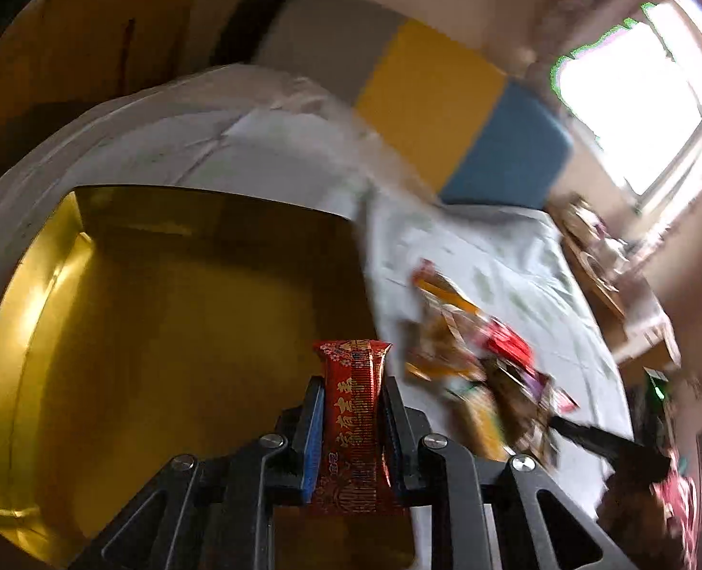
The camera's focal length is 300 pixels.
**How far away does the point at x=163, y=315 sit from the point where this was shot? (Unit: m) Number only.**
0.187

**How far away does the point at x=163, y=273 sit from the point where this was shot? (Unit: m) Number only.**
0.205

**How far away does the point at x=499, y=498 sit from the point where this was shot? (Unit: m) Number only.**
0.052

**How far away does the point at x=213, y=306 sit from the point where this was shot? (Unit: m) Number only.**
0.208

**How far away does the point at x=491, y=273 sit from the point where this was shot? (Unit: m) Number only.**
0.441

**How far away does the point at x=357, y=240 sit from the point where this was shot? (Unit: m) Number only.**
0.243

